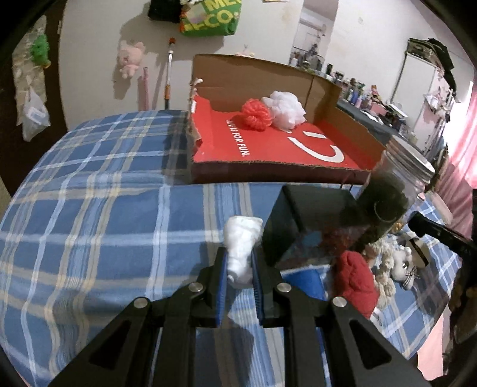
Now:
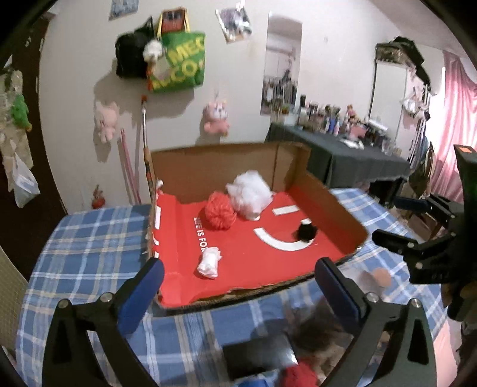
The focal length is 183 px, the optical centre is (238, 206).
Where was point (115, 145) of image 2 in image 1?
[135, 83]
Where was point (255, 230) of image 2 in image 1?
[288, 137]
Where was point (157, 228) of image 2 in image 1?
[192, 111]
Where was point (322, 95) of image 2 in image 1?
[348, 68]
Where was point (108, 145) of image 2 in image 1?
[127, 82]
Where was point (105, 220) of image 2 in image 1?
[127, 119]
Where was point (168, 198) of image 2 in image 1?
[202, 100]
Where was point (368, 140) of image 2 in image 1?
[387, 120]
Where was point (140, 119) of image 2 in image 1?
[165, 60]
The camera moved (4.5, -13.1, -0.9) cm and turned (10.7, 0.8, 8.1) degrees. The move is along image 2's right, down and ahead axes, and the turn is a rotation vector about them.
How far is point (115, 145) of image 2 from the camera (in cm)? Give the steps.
Match in image 1: (135, 83)
Lens distortion: too large to triangulate
Depth by eye: about 102.8 cm
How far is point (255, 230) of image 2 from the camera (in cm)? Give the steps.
Match in image 1: (288, 137)
Lens distortion: too large to triangulate
Depth by eye: about 36.4 cm
